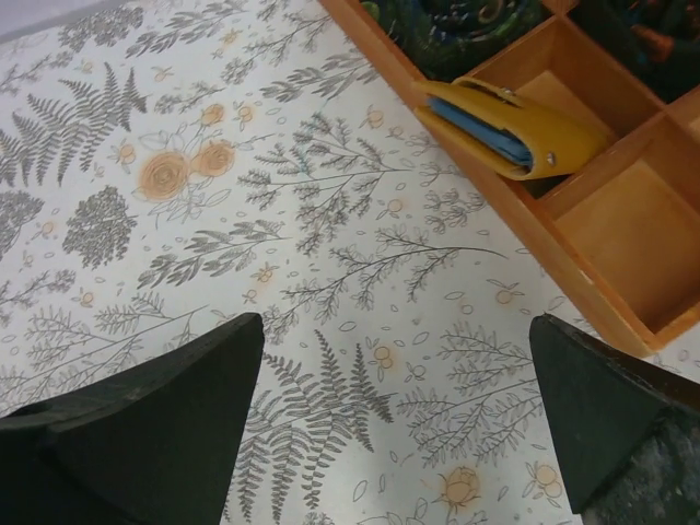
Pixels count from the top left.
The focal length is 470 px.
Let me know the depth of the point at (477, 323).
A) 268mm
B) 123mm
A) 268mm
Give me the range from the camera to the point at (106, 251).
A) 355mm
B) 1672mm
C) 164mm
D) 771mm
A) 355mm
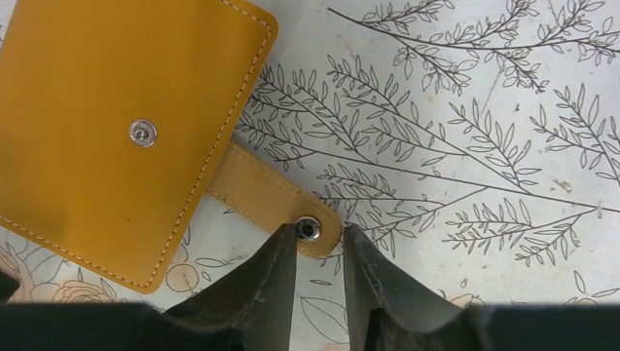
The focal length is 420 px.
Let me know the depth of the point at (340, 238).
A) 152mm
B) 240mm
A) 152mm
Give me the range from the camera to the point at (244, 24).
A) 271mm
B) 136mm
B) 136mm
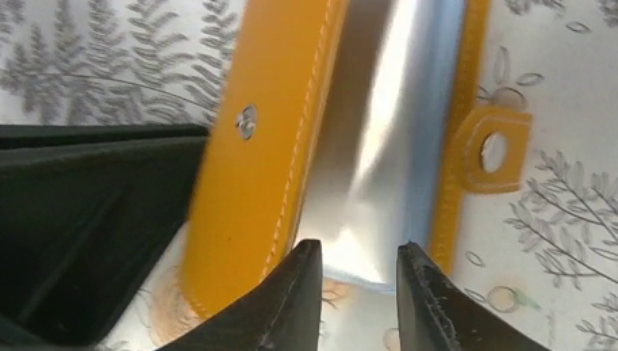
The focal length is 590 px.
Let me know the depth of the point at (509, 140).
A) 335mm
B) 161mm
B) 161mm
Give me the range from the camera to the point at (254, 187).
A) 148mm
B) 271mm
A) 148mm
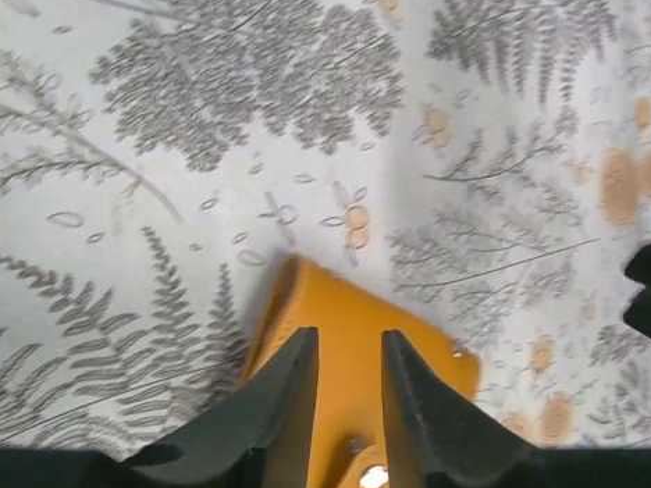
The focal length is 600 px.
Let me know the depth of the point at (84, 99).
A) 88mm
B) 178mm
B) 178mm
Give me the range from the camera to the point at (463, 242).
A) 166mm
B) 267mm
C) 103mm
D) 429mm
B) 267mm
